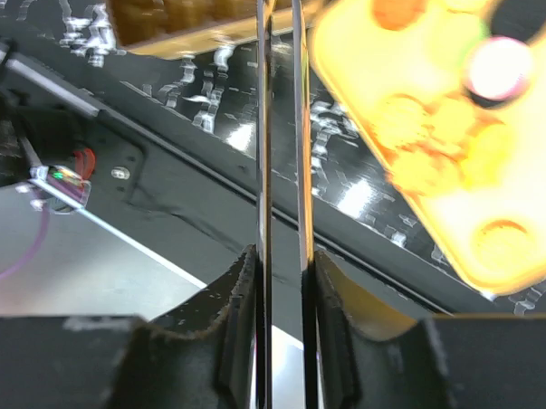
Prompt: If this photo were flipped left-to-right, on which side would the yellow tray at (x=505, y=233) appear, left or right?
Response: left

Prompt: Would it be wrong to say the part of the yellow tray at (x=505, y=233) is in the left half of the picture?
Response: yes

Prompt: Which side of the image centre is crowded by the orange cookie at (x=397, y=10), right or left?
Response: right

